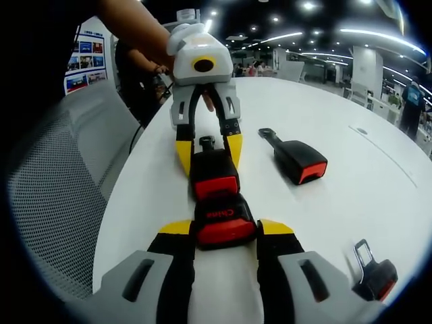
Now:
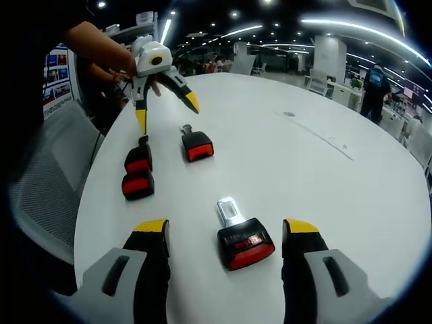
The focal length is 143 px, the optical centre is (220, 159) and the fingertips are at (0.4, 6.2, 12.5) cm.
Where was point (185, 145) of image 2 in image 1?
[293, 159]
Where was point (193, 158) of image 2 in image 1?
[302, 180]
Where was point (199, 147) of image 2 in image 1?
[315, 166]
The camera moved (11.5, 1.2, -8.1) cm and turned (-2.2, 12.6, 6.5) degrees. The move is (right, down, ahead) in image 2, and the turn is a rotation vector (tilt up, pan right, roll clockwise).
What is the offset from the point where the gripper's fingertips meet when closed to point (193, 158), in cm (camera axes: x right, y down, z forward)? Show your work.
In image 1: (302, 180)
Lens distortion: too large to triangulate
Estimated depth ≈ 25.0 cm
Right of the camera = (x − centre x) × depth ÷ focal length = (193 − 220) × 25.0 ÷ 143 = -4.7 cm
Down from the camera = (y − centre y) × depth ÷ focal length = (158 − 159) × 25.0 ÷ 143 = -0.2 cm
Offset = (right, down, depth) − fingertips = (-4.7, -0.2, 25.0) − (0.4, 6.2, 12.5) = (-5.1, -6.4, 12.5) cm
Would the fingertips close on that exact spot? no
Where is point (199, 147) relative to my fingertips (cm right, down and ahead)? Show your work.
In image 1: (315, 166)
Lens distortion: too large to triangulate
Estimated depth ≈ 24.5 cm
Right of the camera = (x − centre x) × depth ÷ focal length = (199 − 220) × 24.5 ÷ 143 = -3.6 cm
Down from the camera = (y − centre y) × depth ÷ focal length = (147 − 159) × 24.5 ÷ 143 = -2.1 cm
Offset = (right, down, depth) − fingertips = (-3.6, -2.1, 24.5) − (0.4, 6.2, 12.5) = (-4.0, -8.3, 12.0) cm
Would the fingertips close on that exact spot? no
